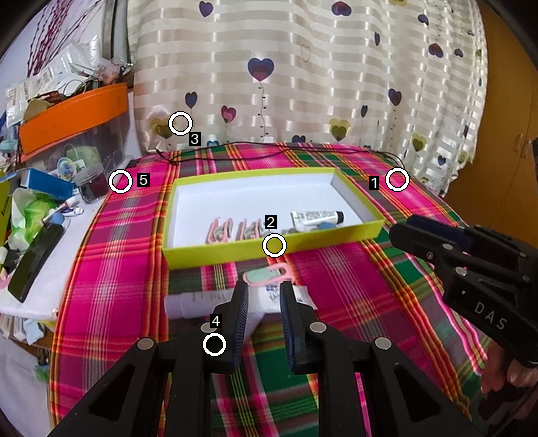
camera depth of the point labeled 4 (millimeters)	67
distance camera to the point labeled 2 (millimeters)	232
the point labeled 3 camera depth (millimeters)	470
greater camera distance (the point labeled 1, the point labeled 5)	point labeled 1
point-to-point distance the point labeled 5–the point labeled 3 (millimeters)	211
